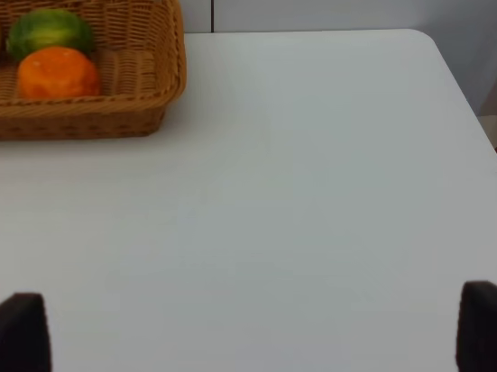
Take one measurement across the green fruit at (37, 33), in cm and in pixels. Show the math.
Physical size ≈ 8.1 cm
Opposite edges: (8, 37), (90, 28)
Size in the image = √((90 - 8)² + (37 - 28)²) = 82 px
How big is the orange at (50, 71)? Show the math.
Physical size ≈ 7.1 cm
Opposite edges: (18, 73), (97, 70)
Size in the image = √((97 - 18)² + (73 - 70)²) = 79 px
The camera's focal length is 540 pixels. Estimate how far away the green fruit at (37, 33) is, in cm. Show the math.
Depth = focal length · physical size / size in the image = 540 · 8.1 / 82 = 53.3 cm
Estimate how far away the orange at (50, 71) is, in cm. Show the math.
Depth = focal length · physical size / size in the image = 540 · 7.1 / 79 = 48.5 cm
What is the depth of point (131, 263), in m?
0.440
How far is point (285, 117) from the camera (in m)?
0.572
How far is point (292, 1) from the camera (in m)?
0.657
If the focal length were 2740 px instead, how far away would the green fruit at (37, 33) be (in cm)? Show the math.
Depth = focal length · physical size / size in the image = 2740 · 8.1 / 82 = 270.7 cm
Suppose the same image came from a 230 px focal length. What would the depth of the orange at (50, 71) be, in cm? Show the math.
Depth = focal length · physical size / size in the image = 230 · 7.1 / 79 = 20.7 cm
